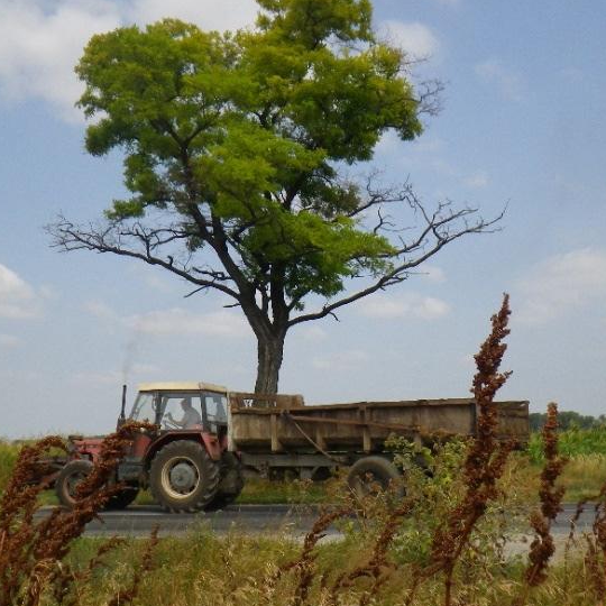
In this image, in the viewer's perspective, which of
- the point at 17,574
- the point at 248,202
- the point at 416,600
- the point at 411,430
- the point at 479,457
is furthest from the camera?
the point at 248,202

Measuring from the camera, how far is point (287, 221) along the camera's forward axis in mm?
25859

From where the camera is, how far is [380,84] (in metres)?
27.2

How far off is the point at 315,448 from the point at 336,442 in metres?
0.34

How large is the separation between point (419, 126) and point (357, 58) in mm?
2974

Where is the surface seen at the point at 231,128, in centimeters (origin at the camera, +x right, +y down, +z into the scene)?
(-190, -466, 2633)

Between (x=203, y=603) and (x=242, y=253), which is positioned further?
(x=242, y=253)

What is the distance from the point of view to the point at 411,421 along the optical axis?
14.7 metres

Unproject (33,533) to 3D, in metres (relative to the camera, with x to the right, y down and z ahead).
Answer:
(-0.86, 0.74, 3.13)

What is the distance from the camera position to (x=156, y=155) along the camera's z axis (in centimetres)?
2887

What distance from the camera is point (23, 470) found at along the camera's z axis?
116 inches

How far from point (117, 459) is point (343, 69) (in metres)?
25.3

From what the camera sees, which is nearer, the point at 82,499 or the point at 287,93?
the point at 82,499

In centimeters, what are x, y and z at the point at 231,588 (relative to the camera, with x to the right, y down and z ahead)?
(-36, 146, 502)

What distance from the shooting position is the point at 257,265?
2792 cm

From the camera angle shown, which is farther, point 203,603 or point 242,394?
point 242,394

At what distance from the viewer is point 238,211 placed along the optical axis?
84.8 ft

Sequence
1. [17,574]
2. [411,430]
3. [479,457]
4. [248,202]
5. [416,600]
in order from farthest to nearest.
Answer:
[248,202]
[411,430]
[416,600]
[17,574]
[479,457]

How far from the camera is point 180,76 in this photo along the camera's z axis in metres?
28.8

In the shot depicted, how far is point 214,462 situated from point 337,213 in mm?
14278

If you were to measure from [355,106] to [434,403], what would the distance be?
15391mm

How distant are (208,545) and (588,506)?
11.6 m

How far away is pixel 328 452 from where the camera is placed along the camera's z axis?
15.6 meters
